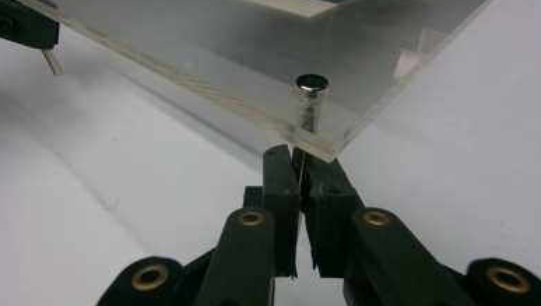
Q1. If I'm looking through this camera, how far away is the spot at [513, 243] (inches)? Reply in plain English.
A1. 5.3 in from the camera.

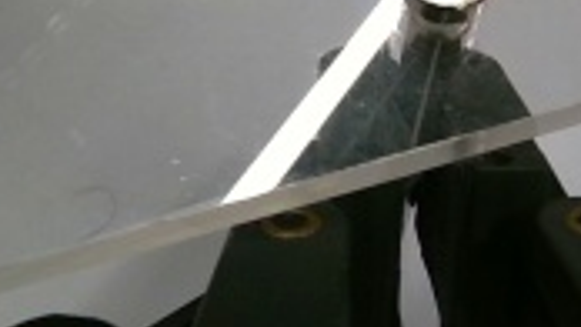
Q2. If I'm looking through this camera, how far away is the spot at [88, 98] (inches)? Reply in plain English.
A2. 4.7 in from the camera.

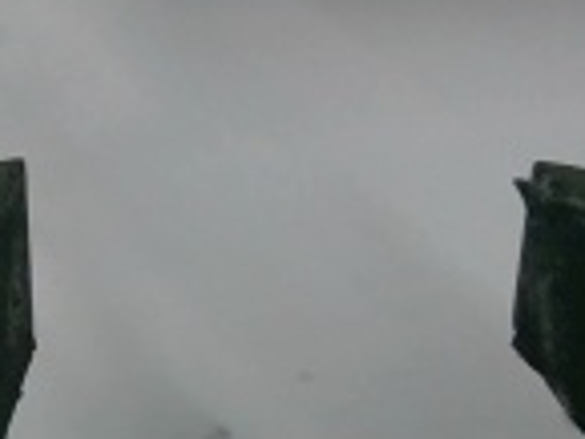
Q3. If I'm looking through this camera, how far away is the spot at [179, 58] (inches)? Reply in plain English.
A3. 7.6 in from the camera.

